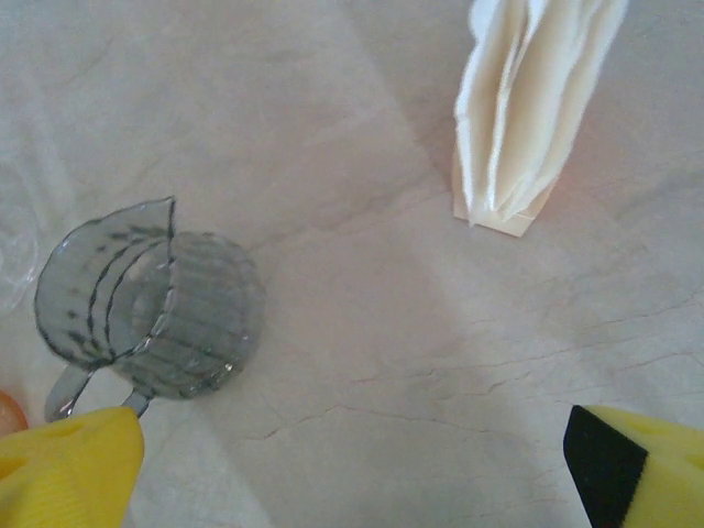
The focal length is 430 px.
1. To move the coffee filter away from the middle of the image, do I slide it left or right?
Right.
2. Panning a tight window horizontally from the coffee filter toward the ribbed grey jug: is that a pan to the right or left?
Left.
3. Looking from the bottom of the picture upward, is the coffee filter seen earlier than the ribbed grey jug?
No.
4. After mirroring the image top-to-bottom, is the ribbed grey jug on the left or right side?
Left.
